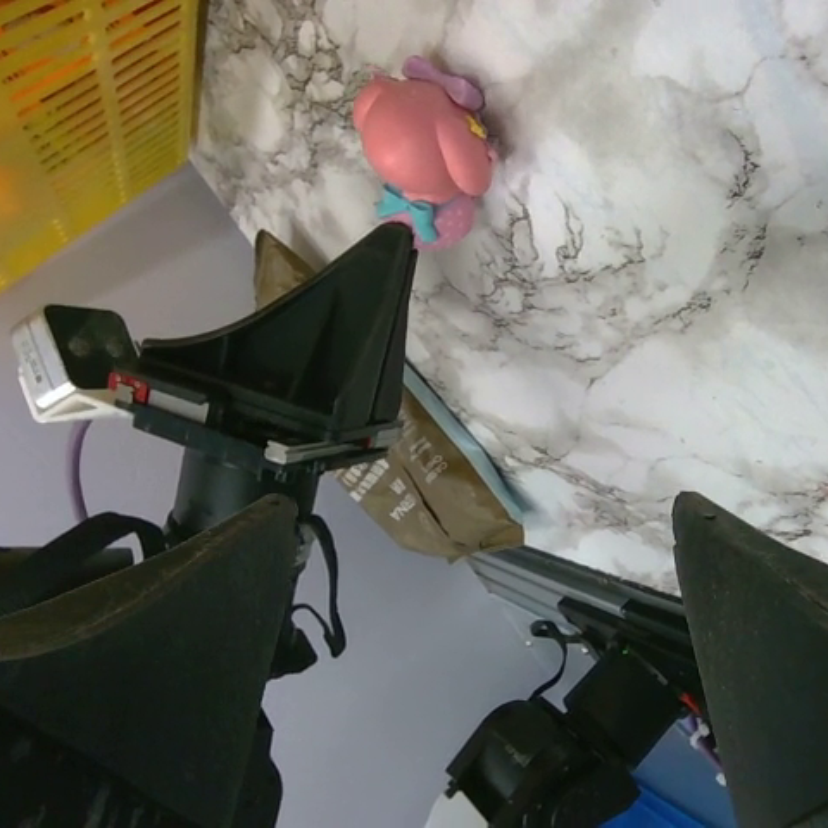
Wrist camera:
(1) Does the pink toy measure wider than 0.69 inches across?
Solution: yes
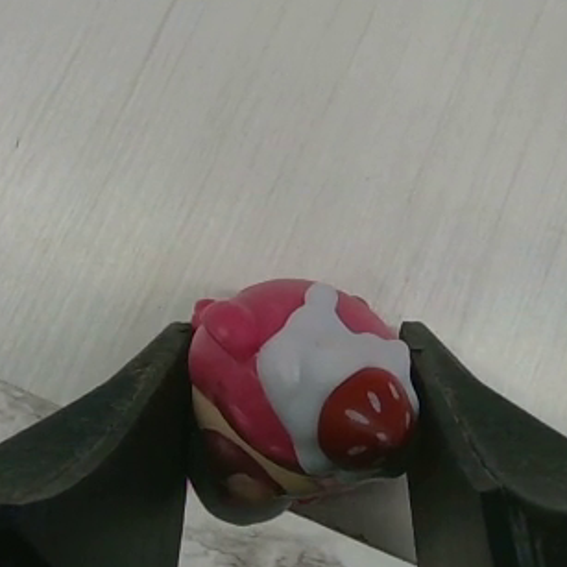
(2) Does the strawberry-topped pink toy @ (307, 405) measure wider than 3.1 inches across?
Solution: no
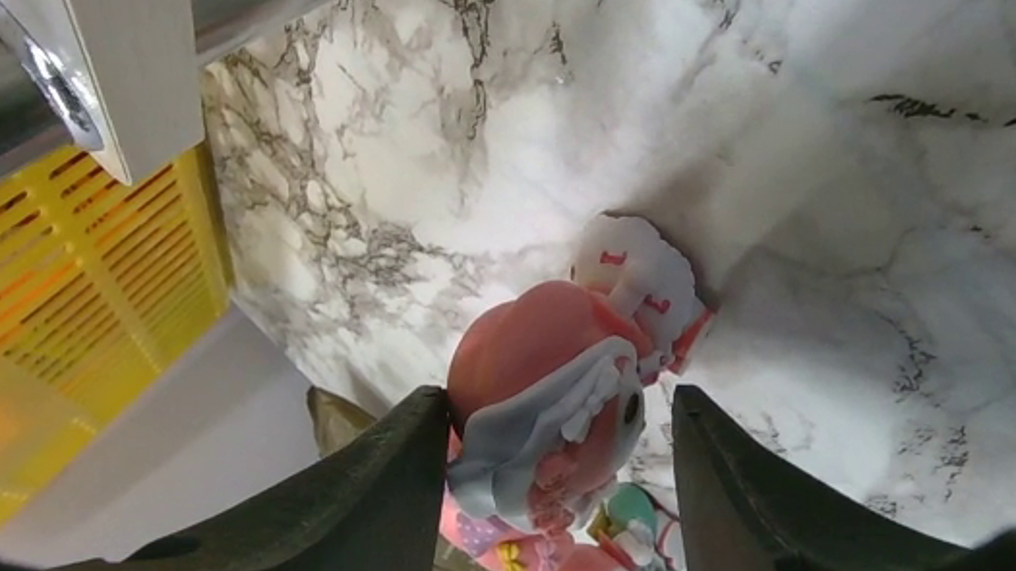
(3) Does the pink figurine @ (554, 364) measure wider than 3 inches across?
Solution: no
